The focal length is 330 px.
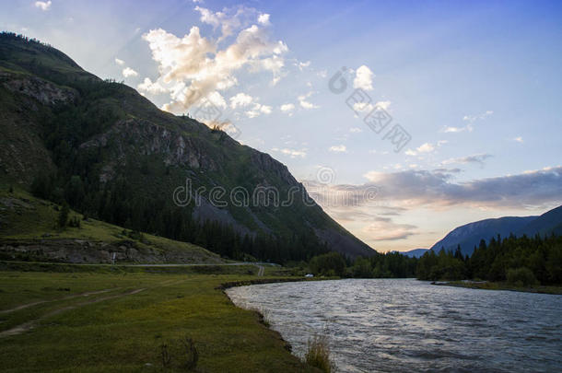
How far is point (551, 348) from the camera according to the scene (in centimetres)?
2614

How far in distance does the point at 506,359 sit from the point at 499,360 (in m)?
0.74

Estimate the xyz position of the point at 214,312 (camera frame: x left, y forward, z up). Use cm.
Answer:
(662, 3253, -1252)

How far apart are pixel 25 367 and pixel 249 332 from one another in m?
13.2

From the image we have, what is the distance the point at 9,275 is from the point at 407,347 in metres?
63.2

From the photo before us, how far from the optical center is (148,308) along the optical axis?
3219 centimetres

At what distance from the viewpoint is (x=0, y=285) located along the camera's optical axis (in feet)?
131

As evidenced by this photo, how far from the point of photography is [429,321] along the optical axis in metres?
37.8

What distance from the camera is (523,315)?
144 feet

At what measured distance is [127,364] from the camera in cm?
1469

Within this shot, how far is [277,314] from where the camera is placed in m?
40.9

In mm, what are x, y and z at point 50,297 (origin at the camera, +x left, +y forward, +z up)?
(25370, 36062, -12154)

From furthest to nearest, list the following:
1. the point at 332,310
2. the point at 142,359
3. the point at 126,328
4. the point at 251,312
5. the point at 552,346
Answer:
the point at 332,310 → the point at 251,312 → the point at 552,346 → the point at 126,328 → the point at 142,359

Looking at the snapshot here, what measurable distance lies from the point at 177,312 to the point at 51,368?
18.3 metres

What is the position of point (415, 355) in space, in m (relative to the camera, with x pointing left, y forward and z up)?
(-9.48, 23.19, -11.98)

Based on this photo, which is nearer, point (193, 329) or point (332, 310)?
point (193, 329)

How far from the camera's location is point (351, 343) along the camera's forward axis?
26.4m

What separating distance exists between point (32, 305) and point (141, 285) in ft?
93.8

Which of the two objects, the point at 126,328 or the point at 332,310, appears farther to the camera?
the point at 332,310

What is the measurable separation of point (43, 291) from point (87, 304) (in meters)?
10.4

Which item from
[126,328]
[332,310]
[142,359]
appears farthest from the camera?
[332,310]

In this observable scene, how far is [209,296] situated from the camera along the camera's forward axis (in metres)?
48.8

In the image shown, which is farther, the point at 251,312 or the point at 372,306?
the point at 372,306
